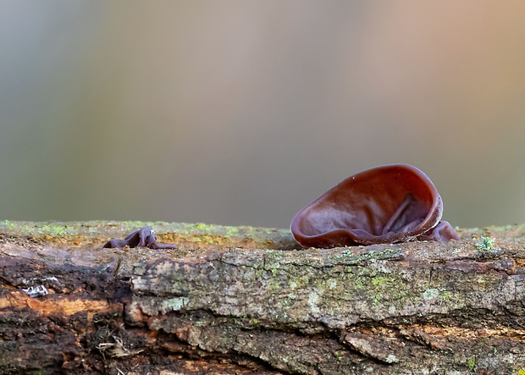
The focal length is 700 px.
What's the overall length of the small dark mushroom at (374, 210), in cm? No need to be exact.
4
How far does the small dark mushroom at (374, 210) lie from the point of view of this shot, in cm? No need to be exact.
19
